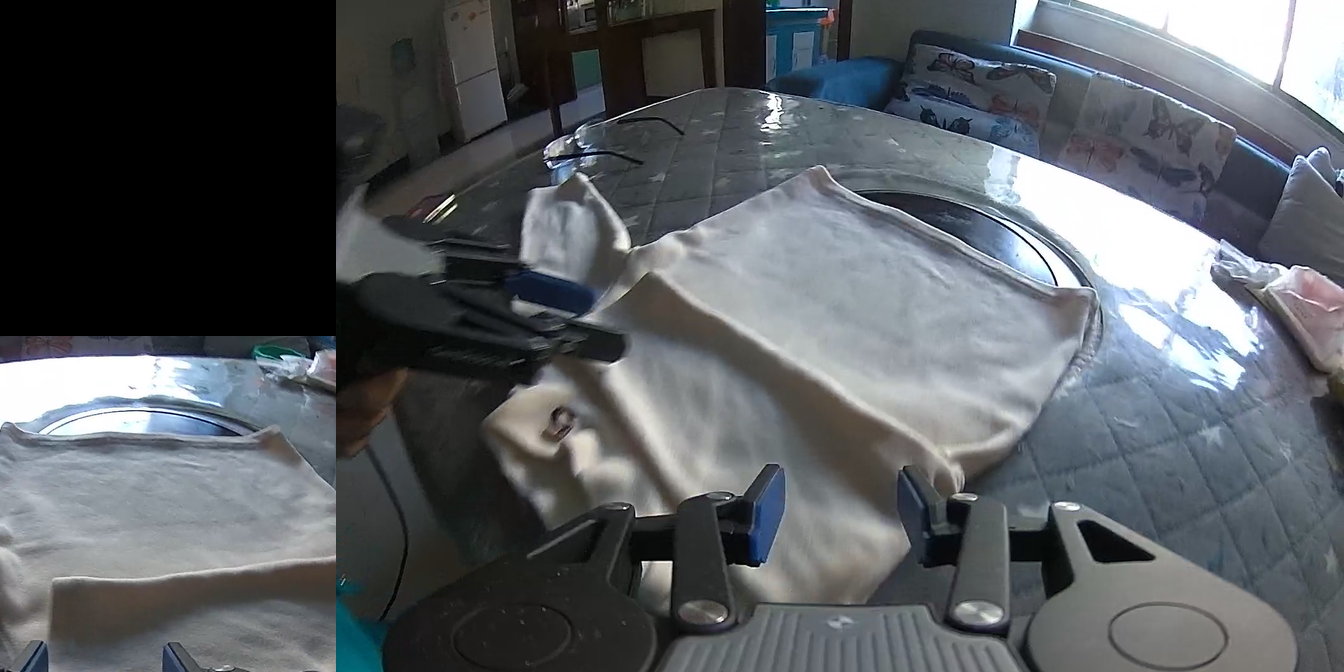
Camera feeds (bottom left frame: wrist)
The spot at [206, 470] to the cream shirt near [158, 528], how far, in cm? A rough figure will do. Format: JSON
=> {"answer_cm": 10}
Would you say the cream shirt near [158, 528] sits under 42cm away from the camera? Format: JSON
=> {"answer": true}
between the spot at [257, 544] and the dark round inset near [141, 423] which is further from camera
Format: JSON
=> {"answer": "dark round inset near [141, 423]"}
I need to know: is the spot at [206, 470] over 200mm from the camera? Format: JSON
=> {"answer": true}
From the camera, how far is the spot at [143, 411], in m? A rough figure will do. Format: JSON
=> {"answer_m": 0.45}
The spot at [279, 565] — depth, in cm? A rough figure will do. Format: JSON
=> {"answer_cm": 23}
